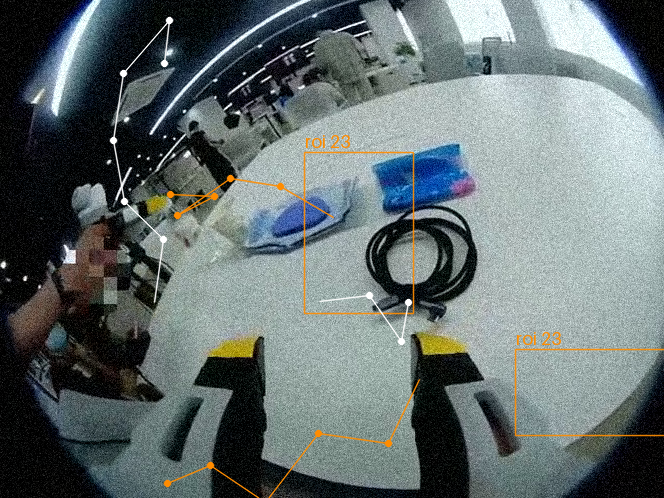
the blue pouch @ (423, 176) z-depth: 0.268 m
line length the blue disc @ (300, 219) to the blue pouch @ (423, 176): 0.198 m
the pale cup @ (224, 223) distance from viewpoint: 0.355 m
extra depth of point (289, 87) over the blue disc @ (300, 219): 2.169 m
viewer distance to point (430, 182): 0.264 m
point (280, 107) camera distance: 3.017 m
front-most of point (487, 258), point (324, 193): Point (487, 258)
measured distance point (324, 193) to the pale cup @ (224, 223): 0.186 m
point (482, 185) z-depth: 0.236 m
